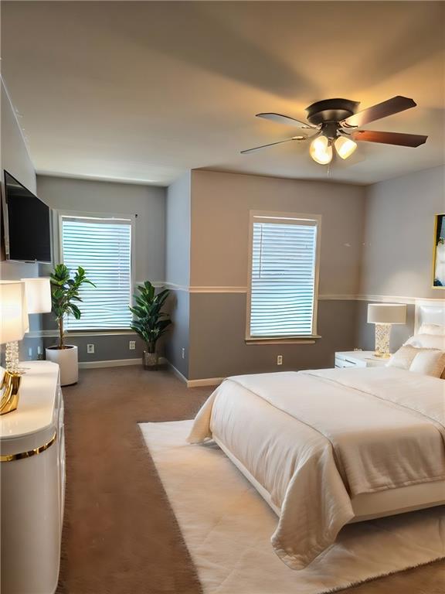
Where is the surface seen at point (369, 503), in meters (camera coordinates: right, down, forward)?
(0.80, 1.12, 2.14)

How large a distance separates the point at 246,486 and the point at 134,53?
9.13 ft

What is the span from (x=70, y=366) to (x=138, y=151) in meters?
2.71

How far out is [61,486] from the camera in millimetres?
2186

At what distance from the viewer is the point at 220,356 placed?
5016 mm

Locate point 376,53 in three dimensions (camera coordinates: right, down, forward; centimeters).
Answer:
(83, -131, 212)

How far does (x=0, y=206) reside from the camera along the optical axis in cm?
249

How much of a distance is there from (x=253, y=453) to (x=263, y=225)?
3256mm

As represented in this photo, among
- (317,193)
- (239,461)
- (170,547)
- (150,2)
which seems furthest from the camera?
(317,193)

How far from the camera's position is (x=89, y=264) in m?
5.65

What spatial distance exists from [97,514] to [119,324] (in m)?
3.70

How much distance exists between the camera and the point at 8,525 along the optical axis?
1.54 metres

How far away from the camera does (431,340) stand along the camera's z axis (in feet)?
12.4

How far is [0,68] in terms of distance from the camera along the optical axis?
2352 mm

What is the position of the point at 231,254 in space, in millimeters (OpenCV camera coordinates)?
(112, -533, 4980)

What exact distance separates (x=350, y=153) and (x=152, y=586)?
9.19 feet

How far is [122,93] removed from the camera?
265 cm

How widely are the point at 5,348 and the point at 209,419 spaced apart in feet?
5.31

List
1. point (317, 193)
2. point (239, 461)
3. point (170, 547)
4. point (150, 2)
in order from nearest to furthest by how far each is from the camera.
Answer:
point (150, 2), point (170, 547), point (239, 461), point (317, 193)

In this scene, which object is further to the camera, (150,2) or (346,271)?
(346,271)

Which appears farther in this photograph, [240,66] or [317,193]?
[317,193]

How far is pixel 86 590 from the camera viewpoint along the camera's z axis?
5.93 feet
